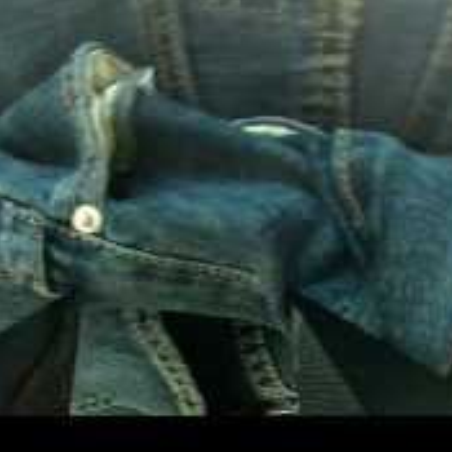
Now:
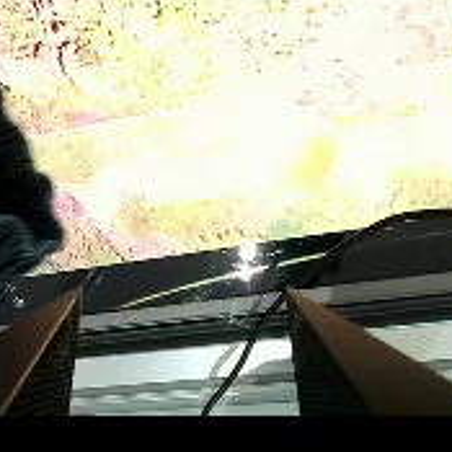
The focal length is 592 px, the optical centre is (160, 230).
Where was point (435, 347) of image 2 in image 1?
out of view
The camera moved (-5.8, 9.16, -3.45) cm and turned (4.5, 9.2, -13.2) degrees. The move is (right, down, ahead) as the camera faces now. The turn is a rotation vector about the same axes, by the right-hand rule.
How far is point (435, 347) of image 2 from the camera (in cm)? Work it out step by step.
Same point in image 1: out of view, so can't triangulate
Depth ~ 32.9 cm
